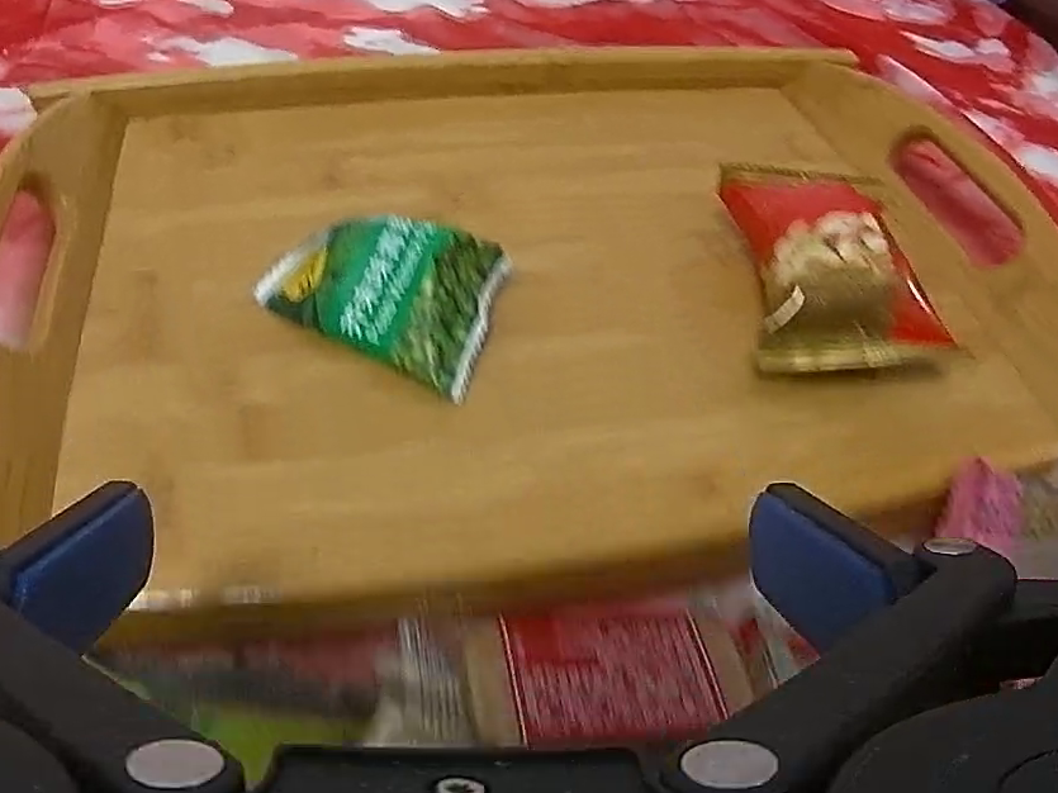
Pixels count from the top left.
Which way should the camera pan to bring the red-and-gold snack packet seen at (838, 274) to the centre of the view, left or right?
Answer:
right
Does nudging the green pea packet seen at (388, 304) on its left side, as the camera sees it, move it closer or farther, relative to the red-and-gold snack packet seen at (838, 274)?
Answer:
closer
